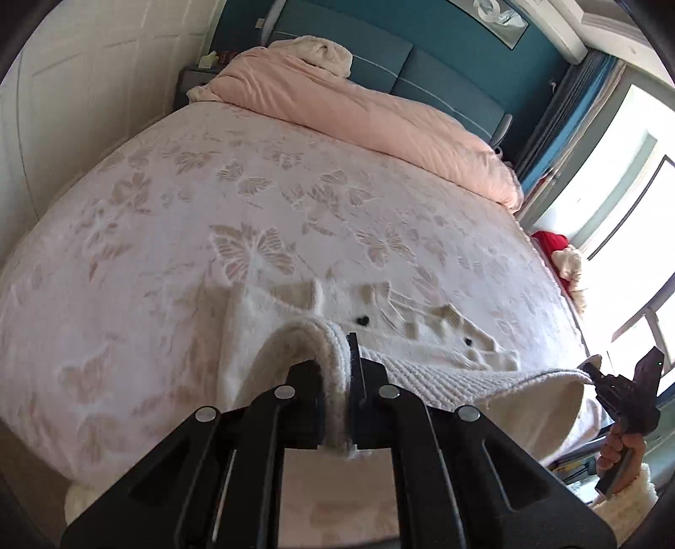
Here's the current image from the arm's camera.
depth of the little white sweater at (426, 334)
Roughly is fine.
39cm
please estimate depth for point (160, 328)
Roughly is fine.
24cm
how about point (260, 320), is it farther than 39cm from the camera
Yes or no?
No
